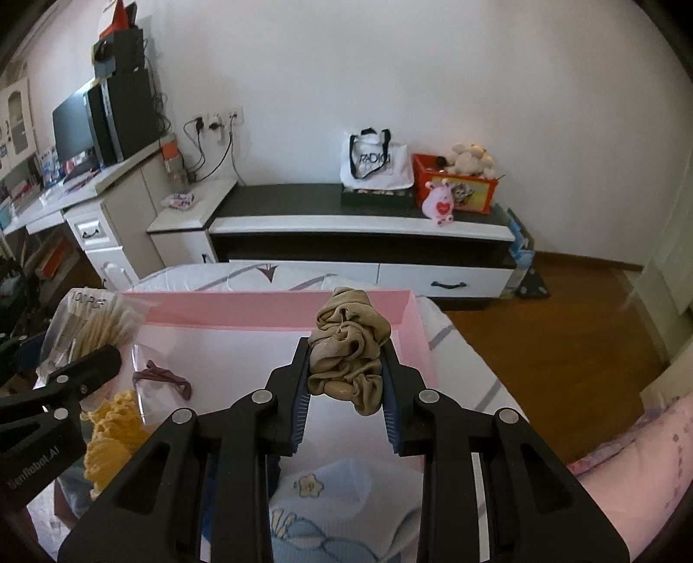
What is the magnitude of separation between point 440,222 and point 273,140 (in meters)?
0.74

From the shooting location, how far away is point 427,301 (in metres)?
0.26

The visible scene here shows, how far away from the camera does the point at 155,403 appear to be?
135mm

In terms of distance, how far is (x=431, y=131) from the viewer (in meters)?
0.94

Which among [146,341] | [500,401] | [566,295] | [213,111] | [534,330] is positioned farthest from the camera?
[566,295]

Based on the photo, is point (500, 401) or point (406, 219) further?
point (406, 219)

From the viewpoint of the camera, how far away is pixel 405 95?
2.735 ft

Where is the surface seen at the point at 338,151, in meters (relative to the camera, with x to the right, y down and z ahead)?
(-0.024, -0.528, 1.015)

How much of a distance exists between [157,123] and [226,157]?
390 millimetres

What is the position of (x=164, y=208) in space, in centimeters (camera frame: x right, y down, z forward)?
(-77.1, -30.4, 93.0)

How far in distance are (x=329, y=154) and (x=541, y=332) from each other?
1286mm

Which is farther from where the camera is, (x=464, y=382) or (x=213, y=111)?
(x=213, y=111)

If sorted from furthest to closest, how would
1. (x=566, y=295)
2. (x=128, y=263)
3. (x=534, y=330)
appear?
(x=566, y=295)
(x=534, y=330)
(x=128, y=263)

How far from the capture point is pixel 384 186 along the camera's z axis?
3.159ft

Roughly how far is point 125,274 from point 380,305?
1089 millimetres

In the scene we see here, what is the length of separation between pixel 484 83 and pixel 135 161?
1.40 metres

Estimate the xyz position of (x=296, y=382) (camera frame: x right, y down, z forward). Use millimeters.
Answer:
(-17, 36, 88)

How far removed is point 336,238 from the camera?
96.2cm

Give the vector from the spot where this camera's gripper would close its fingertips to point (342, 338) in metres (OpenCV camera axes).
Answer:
(-0.002, -0.013, -0.027)

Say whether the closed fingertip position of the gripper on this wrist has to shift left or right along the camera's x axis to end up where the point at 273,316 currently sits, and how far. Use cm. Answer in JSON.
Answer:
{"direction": "left", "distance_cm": 5.9}

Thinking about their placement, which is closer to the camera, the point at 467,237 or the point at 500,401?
the point at 500,401

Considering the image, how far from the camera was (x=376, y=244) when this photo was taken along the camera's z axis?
97.3 cm

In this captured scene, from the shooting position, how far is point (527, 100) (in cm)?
75.7

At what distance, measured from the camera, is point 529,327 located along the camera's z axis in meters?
1.05

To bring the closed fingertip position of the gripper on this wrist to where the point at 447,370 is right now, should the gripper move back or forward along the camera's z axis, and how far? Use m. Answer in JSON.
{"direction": "forward", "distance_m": 0.063}

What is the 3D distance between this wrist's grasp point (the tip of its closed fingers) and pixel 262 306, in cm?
10.1

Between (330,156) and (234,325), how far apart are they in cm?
98.4
